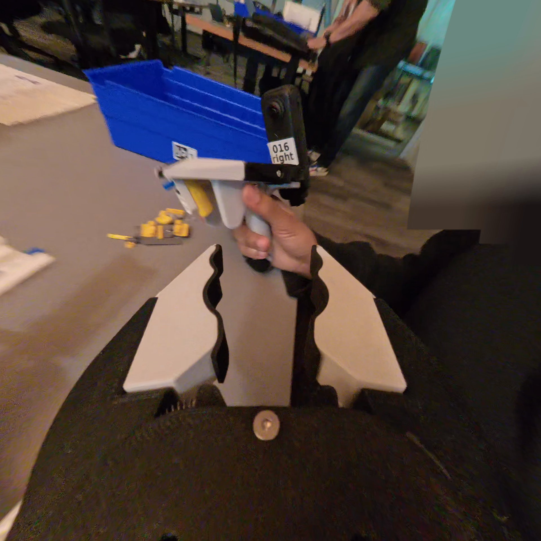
How far is the surface at <416, 342> from me, looking through this camera (cm)?
~7.7 cm.
Range to the surface at <518, 369> (cm)?
~16.8 cm.
nearer the camera? the surface at <539, 313> or the surface at <484, 301>
The surface at <539, 313>.
In this picture, how far from the camera is the surface at <243, 328> (cm)?
~24.8 cm.
please estimate depth for the surface at <111, 109>
Report lengths in cm.
~35.4 cm.
If I drew a straight line from the surface at <111, 109> to the surface at <391, 286>, how long would it be (cm)?
~49.5 cm.
